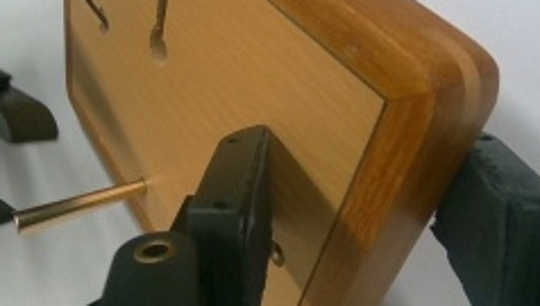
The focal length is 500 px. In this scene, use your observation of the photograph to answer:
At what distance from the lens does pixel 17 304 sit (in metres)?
0.207

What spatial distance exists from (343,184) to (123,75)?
120mm

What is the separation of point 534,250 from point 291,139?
0.143ft

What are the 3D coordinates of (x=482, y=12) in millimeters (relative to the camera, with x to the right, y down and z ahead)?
(85, -57, 189)

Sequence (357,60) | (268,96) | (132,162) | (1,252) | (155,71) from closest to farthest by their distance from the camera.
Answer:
(357,60) < (268,96) < (155,71) < (132,162) < (1,252)

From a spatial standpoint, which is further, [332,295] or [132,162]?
[132,162]

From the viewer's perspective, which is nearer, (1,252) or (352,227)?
(352,227)

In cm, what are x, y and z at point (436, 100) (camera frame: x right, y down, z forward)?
(2.4, -0.7, 6.8)

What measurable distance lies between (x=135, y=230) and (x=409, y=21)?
0.156 meters

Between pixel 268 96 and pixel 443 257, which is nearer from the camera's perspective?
pixel 268 96

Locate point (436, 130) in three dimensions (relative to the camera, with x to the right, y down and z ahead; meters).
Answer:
(0.025, -0.003, 0.072)

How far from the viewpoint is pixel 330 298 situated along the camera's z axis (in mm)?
93

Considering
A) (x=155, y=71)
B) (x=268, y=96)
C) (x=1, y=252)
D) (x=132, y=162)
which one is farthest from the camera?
(x=1, y=252)

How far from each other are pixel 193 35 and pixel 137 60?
0.056m

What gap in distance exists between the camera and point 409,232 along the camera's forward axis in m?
0.089

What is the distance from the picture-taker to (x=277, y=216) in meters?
0.098

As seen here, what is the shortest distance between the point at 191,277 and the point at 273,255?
40mm

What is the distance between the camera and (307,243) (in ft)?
0.303

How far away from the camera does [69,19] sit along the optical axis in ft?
0.693

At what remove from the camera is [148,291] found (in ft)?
0.203

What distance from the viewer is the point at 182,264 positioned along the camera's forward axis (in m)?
0.066

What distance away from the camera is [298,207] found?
9.3 centimetres

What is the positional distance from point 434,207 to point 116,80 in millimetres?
133
